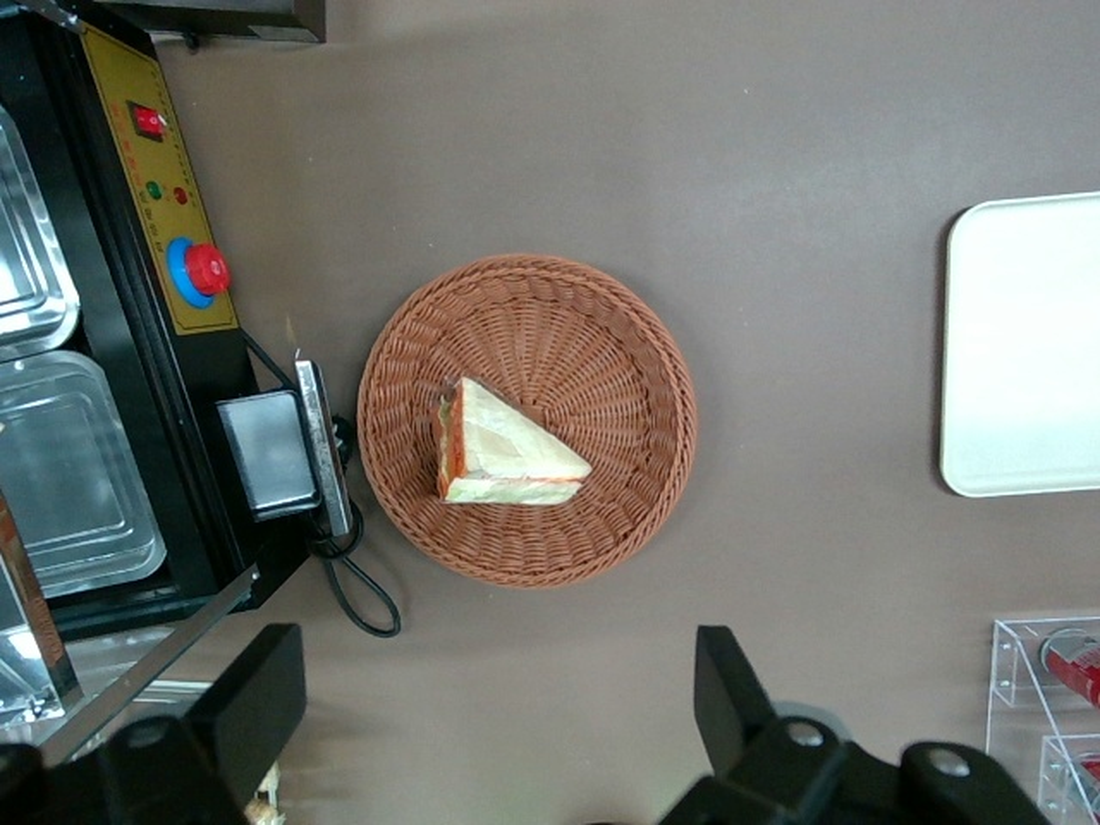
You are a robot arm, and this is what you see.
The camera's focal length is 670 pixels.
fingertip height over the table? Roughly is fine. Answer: 46 centimetres
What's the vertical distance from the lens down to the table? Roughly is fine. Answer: 61 centimetres
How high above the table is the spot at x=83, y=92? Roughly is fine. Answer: 13 centimetres
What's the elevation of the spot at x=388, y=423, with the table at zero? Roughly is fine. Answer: 4 centimetres
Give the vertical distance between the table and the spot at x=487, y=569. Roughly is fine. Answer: 5 centimetres
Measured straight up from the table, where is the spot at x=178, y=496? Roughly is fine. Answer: 13 centimetres
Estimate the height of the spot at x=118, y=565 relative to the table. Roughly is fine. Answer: 11 centimetres
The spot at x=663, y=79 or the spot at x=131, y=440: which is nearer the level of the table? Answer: the spot at x=663, y=79
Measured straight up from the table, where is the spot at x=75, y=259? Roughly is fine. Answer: 13 centimetres
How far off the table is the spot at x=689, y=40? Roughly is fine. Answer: 0 centimetres
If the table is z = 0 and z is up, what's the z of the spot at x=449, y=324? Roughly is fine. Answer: 2 centimetres
